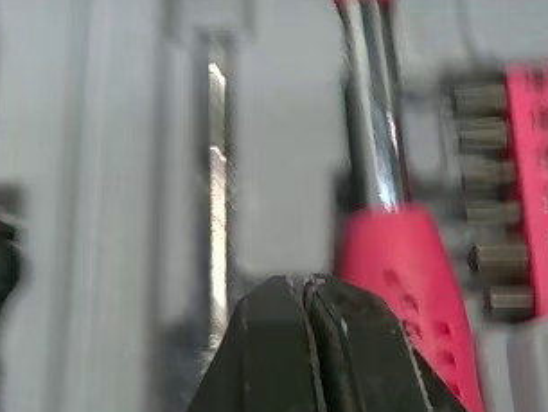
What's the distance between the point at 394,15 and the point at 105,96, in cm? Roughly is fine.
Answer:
6 cm
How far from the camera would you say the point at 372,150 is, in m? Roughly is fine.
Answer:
0.13 m
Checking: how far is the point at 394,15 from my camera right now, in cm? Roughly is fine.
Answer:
14 cm
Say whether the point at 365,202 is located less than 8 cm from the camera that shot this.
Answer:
no
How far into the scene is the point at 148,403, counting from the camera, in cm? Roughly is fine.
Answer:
11 cm
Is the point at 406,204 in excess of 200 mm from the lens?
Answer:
no
